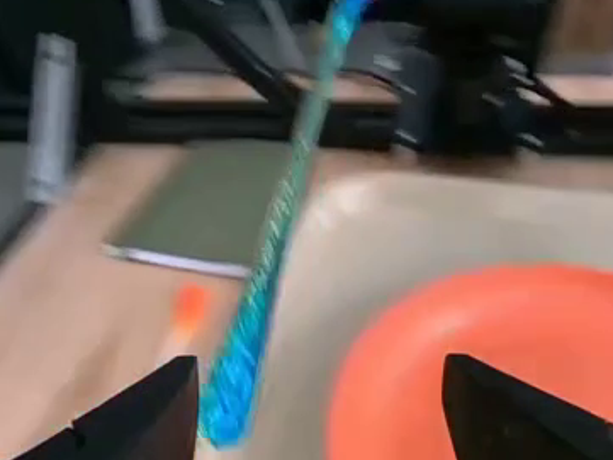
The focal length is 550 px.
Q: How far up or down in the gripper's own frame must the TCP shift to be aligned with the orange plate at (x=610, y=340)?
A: 3.1 inches down
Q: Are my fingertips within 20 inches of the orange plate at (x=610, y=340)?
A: Yes
